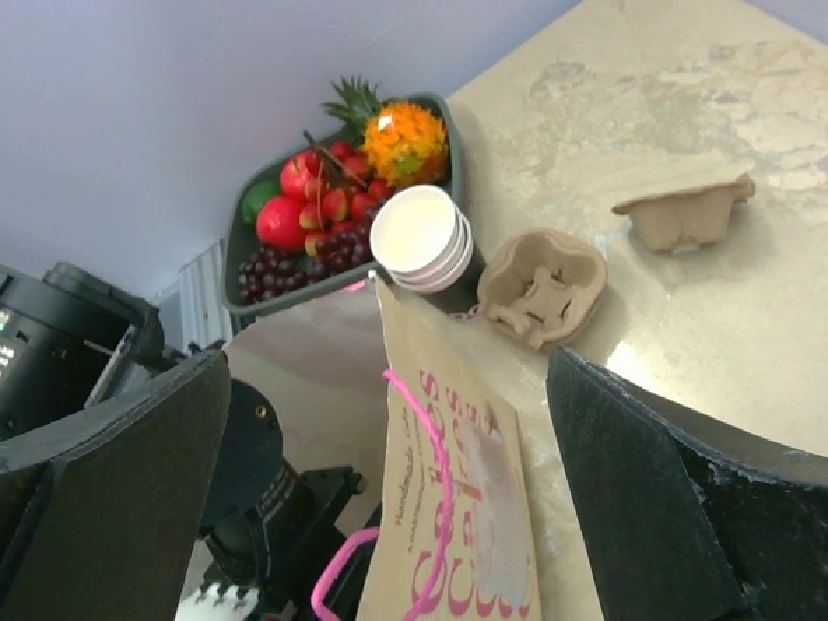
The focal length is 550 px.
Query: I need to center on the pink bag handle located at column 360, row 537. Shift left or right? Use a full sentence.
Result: To reach the pink bag handle located at column 360, row 537, the hand has to go left.
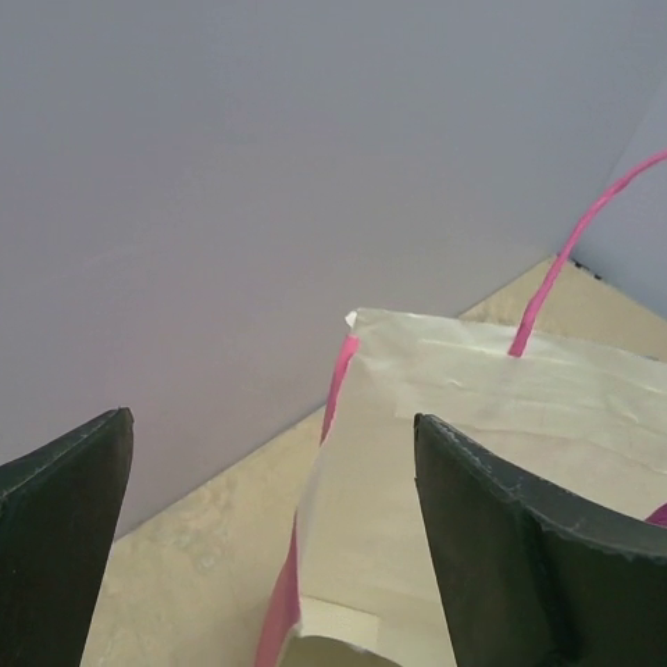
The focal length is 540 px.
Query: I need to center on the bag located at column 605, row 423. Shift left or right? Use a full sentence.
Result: To reach the bag located at column 605, row 423, the hand has to go right.
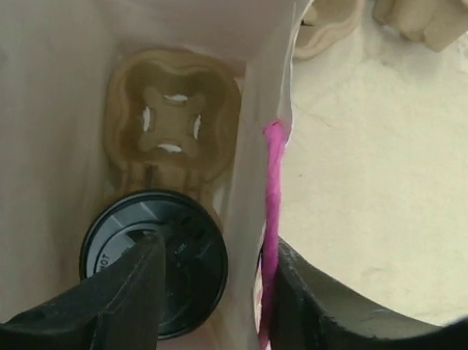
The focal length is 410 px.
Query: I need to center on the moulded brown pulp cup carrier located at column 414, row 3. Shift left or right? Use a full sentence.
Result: To reach the moulded brown pulp cup carrier located at column 414, row 3, the hand has to go right.
